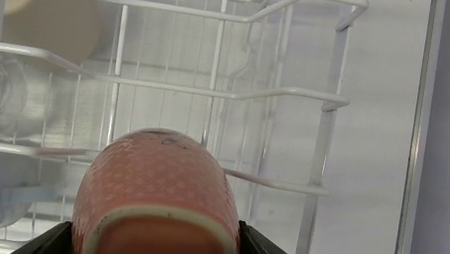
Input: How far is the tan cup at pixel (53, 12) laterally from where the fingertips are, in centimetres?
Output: That's 7.3 centimetres to the left.
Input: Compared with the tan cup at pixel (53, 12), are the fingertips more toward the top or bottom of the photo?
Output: The fingertips are nearer the bottom of the photo than the tan cup at pixel (53, 12).
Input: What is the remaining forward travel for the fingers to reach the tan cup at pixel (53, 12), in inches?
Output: 6.8 inches along the approach axis.
